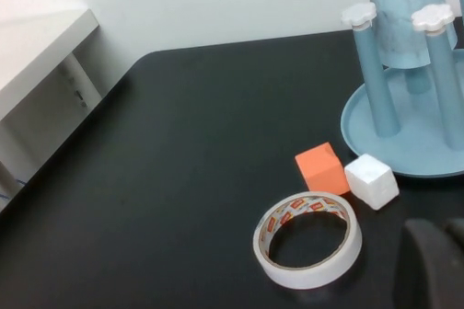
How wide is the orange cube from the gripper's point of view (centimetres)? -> Roughly 3.5cm.
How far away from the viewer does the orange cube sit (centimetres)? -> Close to 48.0cm.
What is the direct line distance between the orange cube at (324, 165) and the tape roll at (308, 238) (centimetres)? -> 6.3cm or so.
